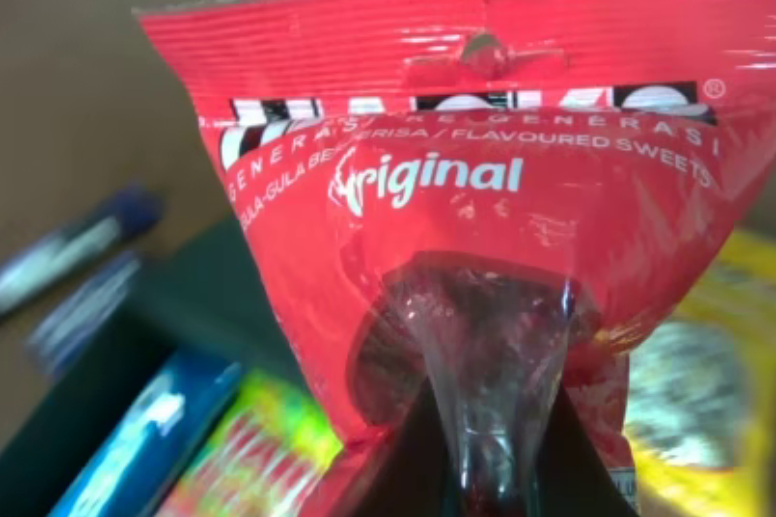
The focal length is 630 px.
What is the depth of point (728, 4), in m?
0.093
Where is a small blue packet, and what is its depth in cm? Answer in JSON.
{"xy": [110, 498], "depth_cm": 31.4}
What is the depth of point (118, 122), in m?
0.507
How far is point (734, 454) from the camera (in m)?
0.315
